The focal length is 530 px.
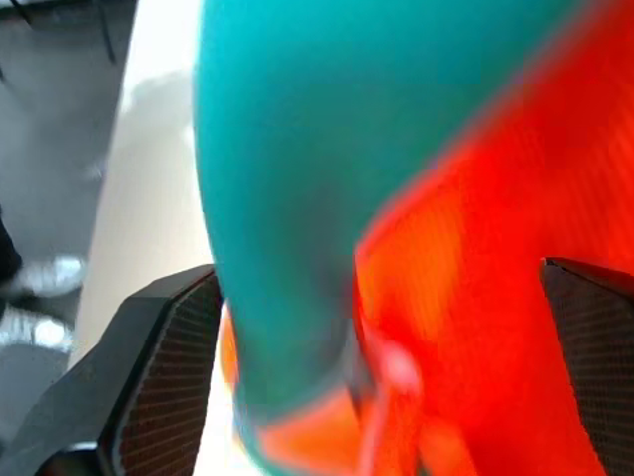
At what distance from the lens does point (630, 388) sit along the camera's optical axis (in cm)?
7.2

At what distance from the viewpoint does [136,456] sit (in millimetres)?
62

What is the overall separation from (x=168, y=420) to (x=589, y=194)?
8.0 centimetres

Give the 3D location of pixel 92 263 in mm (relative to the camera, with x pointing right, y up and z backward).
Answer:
(-135, -15, -330)

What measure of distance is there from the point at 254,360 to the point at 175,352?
0.030m

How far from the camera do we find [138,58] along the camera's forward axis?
1.671 feet

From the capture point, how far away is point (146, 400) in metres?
0.065

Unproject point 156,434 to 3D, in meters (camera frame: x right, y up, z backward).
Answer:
(-0.020, -0.024, -0.067)

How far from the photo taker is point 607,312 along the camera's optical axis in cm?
7.7

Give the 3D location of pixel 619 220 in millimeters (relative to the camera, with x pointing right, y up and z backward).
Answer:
(54, 3, -92)

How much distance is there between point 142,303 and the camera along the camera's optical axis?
7.7 cm

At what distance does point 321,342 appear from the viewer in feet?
0.333

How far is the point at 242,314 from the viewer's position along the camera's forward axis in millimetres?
94

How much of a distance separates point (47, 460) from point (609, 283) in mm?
78

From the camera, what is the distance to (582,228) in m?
0.096
